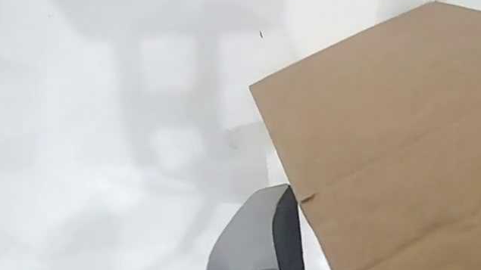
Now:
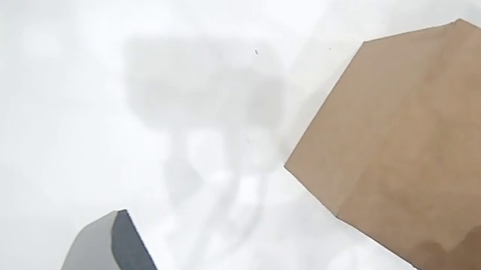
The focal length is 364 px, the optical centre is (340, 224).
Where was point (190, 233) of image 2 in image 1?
[146, 245]
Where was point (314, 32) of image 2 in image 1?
[340, 19]
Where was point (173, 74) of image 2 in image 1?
[136, 52]
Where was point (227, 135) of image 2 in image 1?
[204, 138]
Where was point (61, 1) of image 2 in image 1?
out of view
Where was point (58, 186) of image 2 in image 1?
out of view
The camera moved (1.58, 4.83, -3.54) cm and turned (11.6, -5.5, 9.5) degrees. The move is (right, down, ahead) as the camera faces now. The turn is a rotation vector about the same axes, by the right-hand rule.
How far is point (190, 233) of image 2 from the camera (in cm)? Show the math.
In image 1: (146, 245)
Lens distortion: small
With the camera's turn undone = (146, 245) rotated by (-11.6, 5.5, -9.5) degrees = (194, 347)
Parallax in y = 347 - 233 = 114 px
Pixels from centre = 347 - 224 = 123 px
Depth = (focal length · move down - pixels from centre · move ahead) / parallax = (364 · 4.83 - 123 · (-3.54)) / 114 = (1758.12 - (-435.42)) / 114 = 2193.54 / 114 = 19.2 cm
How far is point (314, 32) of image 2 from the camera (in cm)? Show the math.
In image 1: (340, 19)
Lens distortion: small
With the camera's turn undone = (340, 19) rotated by (-11.6, 5.5, -9.5) degrees = (348, 107)
Parallax in y = 107 - 32 = 75 px
Pixels from centre = 107 - 224 = -117 px
Depth = (focal length · move down - pixels from centre · move ahead) / parallax = (364 · 4.83 - (-117) · (-3.54)) / 75 = (1758.12 - 414.18) / 75 = 1343.94 / 75 = 17.9 cm
